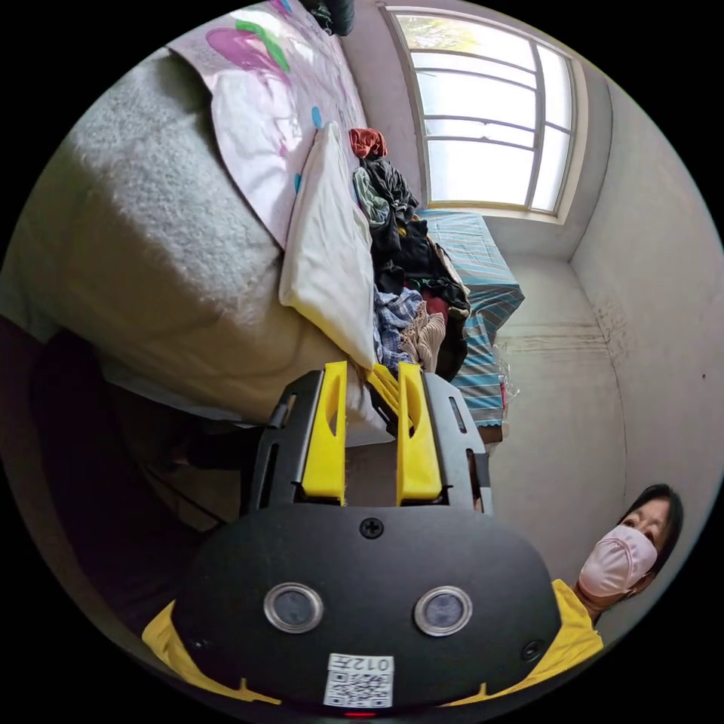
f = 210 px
### Where along the depth axis is the surface at (528, 255), counting from the camera? Measure in meters. Number only.
2.46

### Could you estimate how far the surface at (532, 418) is from the camera? Measure in meters. Number only.
1.82

### Distance of the surface at (509, 299) from the lens? Measure in meters. Number only.
1.64

### distance from camera to the surface at (513, 497)? Measure in meters. Number only.
1.58

### Would you say the surface at (509, 458) sits under 3 m away from the camera?
yes

### Checking: how far is the surface at (517, 434) from my camera right now? Measure in meters. Number only.
1.81

